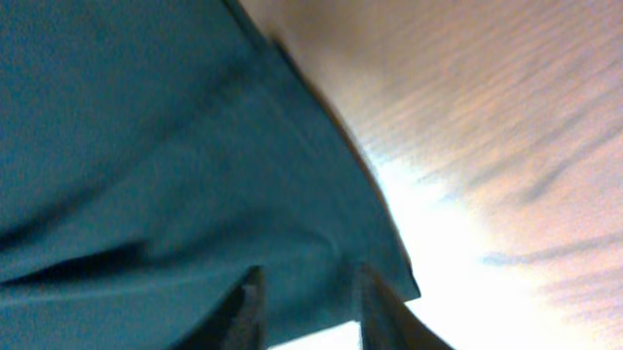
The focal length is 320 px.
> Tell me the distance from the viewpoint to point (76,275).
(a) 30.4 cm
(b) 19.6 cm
(b) 19.6 cm
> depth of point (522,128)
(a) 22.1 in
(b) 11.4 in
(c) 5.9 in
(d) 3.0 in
(c) 5.9 in
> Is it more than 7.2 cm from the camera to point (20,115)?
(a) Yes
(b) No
(a) Yes
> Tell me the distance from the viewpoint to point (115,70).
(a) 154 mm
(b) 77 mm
(a) 154 mm
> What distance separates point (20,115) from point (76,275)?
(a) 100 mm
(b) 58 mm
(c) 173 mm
(a) 100 mm
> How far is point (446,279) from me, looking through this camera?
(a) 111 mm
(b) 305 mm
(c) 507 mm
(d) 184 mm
(d) 184 mm
